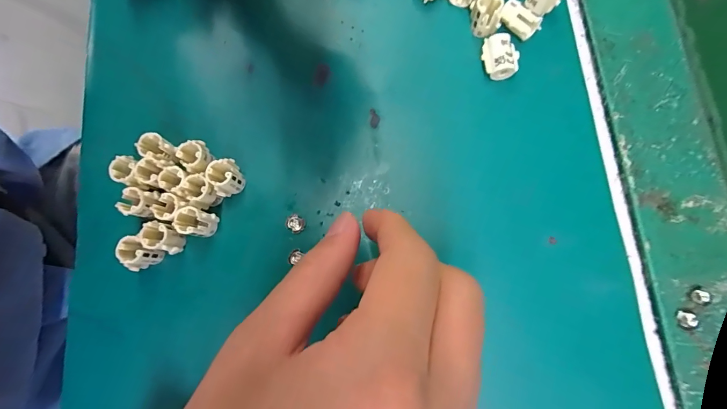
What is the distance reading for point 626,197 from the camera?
0.199 metres

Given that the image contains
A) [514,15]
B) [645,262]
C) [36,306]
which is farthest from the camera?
[36,306]

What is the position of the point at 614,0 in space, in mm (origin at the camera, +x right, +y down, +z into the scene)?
(151, -123, 222)

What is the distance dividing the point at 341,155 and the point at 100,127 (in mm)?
153

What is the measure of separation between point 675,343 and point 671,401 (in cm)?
2.7

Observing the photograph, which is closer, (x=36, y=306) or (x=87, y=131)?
(x=87, y=131)

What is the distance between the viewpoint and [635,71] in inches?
8.29

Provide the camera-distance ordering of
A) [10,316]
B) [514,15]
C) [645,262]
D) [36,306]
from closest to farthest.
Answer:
[645,262] < [514,15] < [10,316] < [36,306]

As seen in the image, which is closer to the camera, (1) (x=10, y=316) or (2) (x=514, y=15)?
(2) (x=514, y=15)

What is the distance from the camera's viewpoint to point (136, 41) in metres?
0.238

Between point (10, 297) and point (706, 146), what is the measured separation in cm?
44.5

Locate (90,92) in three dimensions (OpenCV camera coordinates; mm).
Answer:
(-172, -71, 233)

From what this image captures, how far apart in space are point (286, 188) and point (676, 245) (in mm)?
220

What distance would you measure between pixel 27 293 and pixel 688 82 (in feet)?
1.530

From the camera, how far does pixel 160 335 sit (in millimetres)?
210

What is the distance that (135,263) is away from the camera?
0.639 ft

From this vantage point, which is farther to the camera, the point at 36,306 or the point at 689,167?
the point at 36,306

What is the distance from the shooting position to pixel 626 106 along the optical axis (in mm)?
208

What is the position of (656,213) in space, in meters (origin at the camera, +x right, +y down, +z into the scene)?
(0.154, 0.005, 0.194)

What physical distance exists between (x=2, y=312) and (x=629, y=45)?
43.3 cm

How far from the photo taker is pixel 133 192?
200 millimetres

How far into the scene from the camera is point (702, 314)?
181 millimetres

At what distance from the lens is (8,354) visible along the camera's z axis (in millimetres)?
263
